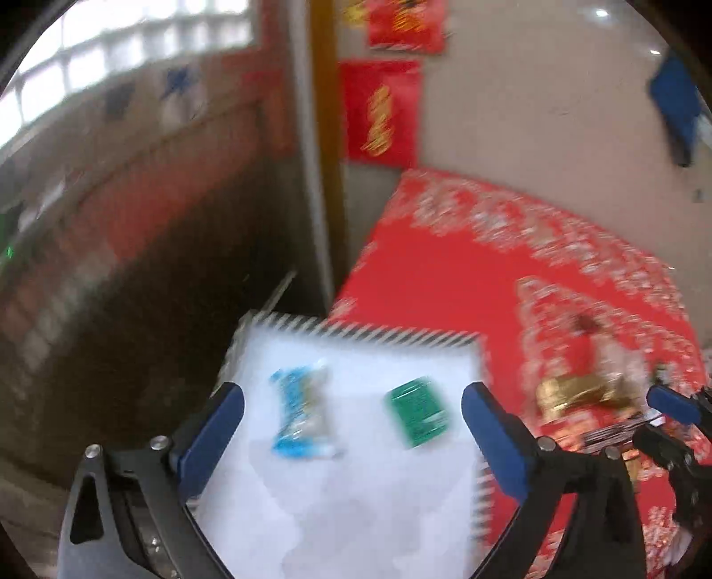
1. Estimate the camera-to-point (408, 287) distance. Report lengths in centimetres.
Approx. 32 centimeters.
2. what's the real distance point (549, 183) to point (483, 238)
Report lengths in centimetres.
Approx. 31 centimeters.
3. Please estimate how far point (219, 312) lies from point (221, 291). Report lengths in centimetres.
Approx. 4 centimeters.
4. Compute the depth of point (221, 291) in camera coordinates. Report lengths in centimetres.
Approx. 41 centimeters.
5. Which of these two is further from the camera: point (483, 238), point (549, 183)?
Point (549, 183).
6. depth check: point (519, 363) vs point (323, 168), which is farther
Point (323, 168).
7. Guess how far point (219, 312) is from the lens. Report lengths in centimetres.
Approx. 42 centimeters.
